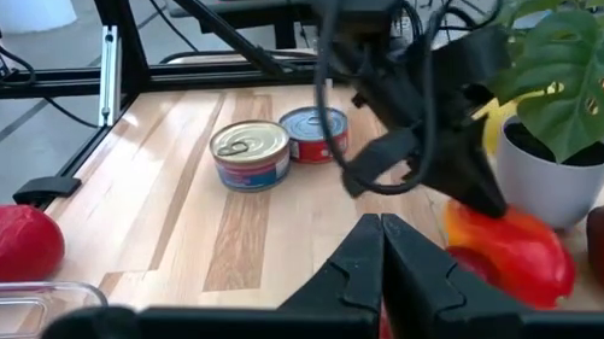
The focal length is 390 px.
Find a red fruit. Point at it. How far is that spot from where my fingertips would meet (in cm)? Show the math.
Where the fingertips would meet: pixel (380, 229), depth ≈ 10.9 cm
Red fruit: pixel (11, 239), depth ≈ 29.6 cm
Ahead = object depth - fingertip depth = 29.6 - 10.9 = 18.7 cm
Right of the fingertips ≈ -26.3 cm
Down from the fingertips ≈ 4.0 cm
Straight-line distance = sqrt(ahead^2 + right^2 + down^2) = sqrt(18.7^2 + (-26.3)^2 + 4.0^2) = 32.5 cm
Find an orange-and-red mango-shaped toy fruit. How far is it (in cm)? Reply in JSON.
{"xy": [517, 243], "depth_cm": 29.0}
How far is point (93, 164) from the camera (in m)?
0.47
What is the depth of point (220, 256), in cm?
34.7
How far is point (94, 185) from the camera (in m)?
0.43
